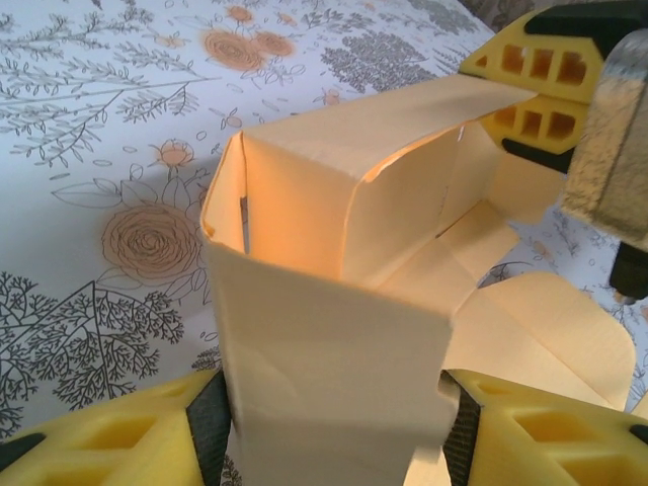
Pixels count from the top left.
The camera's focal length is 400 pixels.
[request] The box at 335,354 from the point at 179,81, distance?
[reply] 22 cm
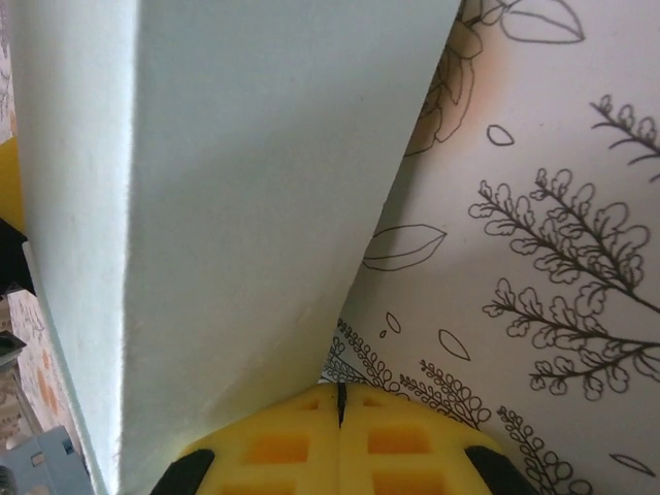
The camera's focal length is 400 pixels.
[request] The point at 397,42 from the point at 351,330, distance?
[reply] 6 cm
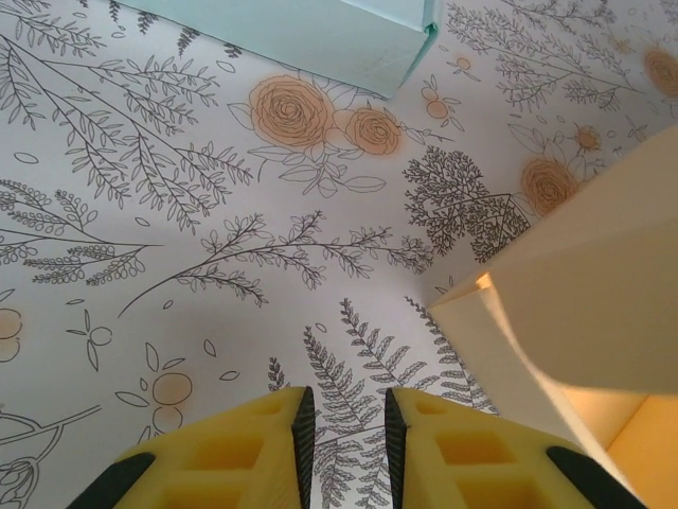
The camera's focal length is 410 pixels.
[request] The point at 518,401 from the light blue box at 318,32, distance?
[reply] 18 cm
